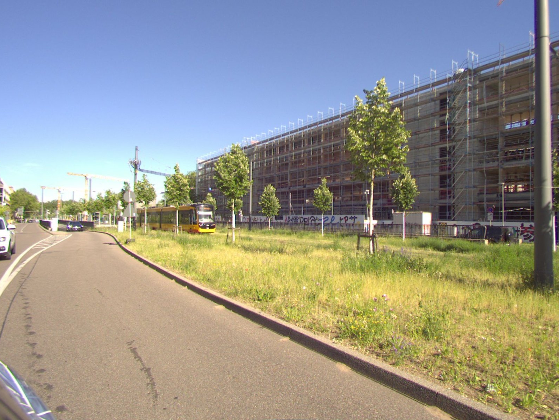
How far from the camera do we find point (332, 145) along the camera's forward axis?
65293 mm

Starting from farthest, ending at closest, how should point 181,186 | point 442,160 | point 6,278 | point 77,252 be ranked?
1. point 442,160
2. point 181,186
3. point 77,252
4. point 6,278

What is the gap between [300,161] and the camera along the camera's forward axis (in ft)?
234

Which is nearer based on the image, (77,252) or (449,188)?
(77,252)

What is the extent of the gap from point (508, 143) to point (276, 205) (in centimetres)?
3053

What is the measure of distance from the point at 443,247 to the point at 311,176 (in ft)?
162

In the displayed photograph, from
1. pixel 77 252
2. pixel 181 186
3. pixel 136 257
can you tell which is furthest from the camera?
pixel 181 186

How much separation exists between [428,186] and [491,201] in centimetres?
873

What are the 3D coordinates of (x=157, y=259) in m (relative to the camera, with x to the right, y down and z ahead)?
(-4.24, 1.66, 12.26)

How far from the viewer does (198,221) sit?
39.3 m

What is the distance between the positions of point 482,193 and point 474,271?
127 feet

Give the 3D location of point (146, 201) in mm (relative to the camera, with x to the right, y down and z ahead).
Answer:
(-13418, -876, 35888)

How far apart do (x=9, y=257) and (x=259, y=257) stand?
9691mm

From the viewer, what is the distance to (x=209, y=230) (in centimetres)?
3881

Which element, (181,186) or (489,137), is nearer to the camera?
(181,186)

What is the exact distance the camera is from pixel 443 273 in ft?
33.1

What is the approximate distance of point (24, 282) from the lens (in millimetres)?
8724

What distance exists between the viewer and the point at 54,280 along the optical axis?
9140 mm

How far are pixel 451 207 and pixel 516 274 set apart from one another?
43637mm

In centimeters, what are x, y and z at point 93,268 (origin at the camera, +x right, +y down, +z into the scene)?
(-582, 179, 1113)

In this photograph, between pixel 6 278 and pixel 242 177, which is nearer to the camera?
pixel 6 278

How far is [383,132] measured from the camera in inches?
459

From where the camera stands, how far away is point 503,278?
9225 millimetres
